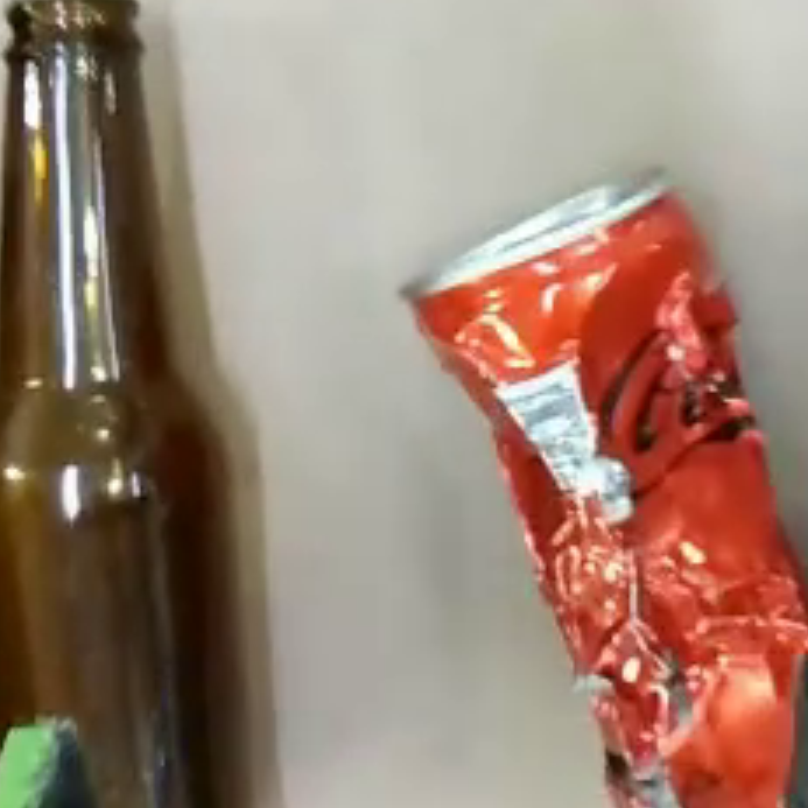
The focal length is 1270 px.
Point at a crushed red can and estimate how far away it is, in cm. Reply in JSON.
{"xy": [582, 323], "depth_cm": 19.4}
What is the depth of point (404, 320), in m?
0.250
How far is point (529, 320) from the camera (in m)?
0.194
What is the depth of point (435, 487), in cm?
25.5
